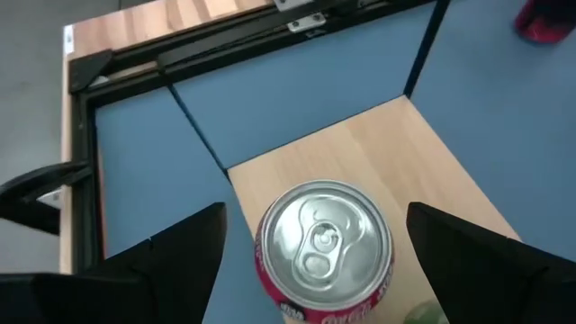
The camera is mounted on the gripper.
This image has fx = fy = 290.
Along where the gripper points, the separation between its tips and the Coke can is 0.7 cm.
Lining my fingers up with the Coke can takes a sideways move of 0.4 cm to the right.
